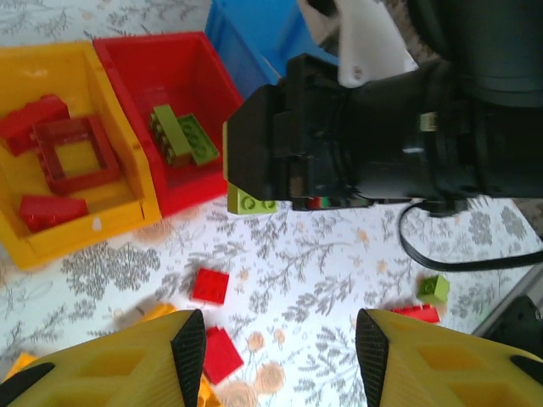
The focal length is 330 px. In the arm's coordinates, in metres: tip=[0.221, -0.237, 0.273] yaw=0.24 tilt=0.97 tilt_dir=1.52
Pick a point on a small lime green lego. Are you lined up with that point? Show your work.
Small lime green lego: at (434, 288)
Going straight down, the gripper lands at: (172, 355)
Gap right in the picture ~ 0.311 m
Gap up in the picture ~ 0.077 m
Picture right, in the arm's axes = (cos(yaw), sin(yaw)) = (cos(0.24), sin(0.24)) = (0.971, 0.238)
Picture up, in the arm's axes = (-sin(yaw), cos(yaw)) = (-0.238, 0.971)
Move = gap right * picture right + gap up * picture up = 0.311 * (0.971, 0.238) + 0.077 * (-0.238, 0.971) = (0.284, 0.149) m
Goal = tip + move = (0.221, -0.237) + (0.284, 0.149) = (0.505, -0.088) m
Length of the move = sqrt(0.284**2 + 0.149**2) = 0.321 m
Lined up (within 0.02 m)? 0.321 >= 0.02, so no
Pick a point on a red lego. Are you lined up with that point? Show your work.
Red lego: at (49, 109)
Going straight down, the gripper lands at: (172, 355)
Gap right in the picture ~ -0.148 m
Gap up in the picture ~ 0.214 m
Picture right, in the arm's axes = (cos(yaw), sin(yaw)) = (cos(0.24), sin(0.24)) = (0.971, 0.238)
Picture up, in the arm's axes = (-sin(yaw), cos(yaw)) = (-0.238, 0.971)
Move = gap right * picture right + gap up * picture up = -0.148 * (0.971, 0.238) + 0.214 * (-0.238, 0.971) = (-0.195, 0.173) m
Goal = tip + move = (0.221, -0.237) + (-0.195, 0.173) = (0.026, -0.064) m
Length of the move = sqrt((-0.195)**2 + 0.173**2) = 0.261 m
Lined up (within 0.02 m)? 0.261 >= 0.02, so no
